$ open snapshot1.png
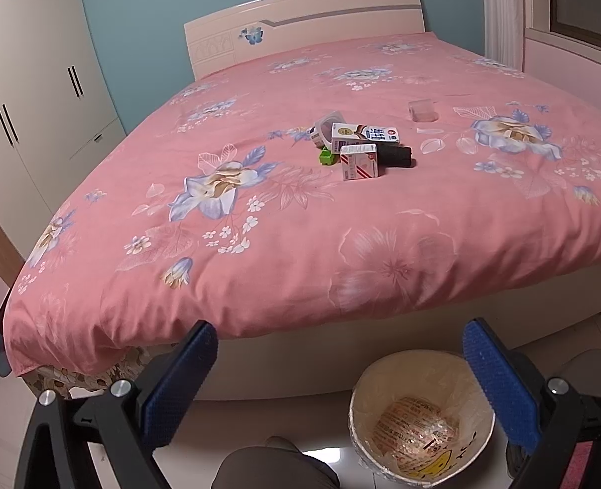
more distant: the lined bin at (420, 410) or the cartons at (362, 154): lined bin
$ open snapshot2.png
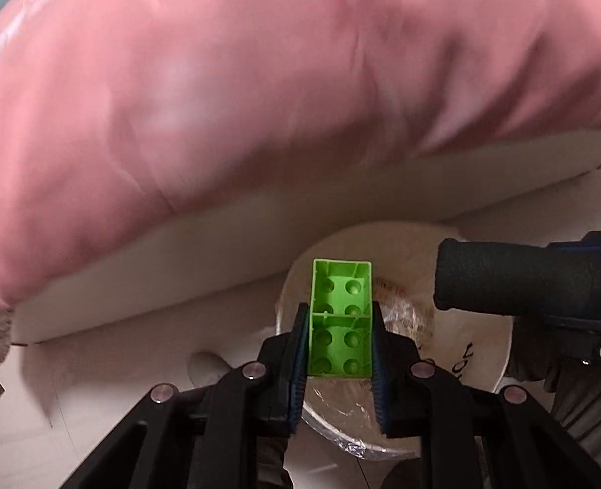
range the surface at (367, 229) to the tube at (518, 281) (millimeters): 210
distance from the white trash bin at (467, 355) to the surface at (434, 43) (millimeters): 373
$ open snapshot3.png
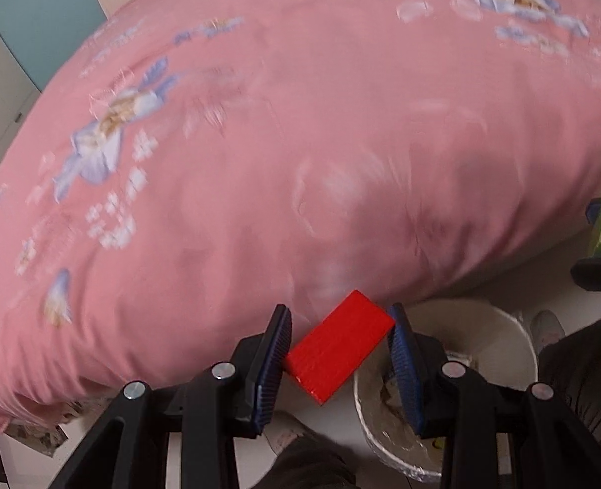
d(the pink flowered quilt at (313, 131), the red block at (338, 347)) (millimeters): 131
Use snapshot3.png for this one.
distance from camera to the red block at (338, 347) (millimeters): 98
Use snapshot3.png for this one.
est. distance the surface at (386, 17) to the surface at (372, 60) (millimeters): 134
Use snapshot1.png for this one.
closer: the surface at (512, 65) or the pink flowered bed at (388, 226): pink flowered bed at (388, 226)
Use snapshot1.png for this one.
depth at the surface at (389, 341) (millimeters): 566
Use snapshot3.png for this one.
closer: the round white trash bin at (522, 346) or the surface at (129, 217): surface at (129, 217)
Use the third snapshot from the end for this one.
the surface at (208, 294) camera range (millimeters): 371
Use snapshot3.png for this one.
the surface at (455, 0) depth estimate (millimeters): 260
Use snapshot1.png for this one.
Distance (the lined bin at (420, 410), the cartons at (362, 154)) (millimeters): 624
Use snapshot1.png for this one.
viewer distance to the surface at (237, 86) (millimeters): 1374
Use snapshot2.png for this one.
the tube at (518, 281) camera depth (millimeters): 102
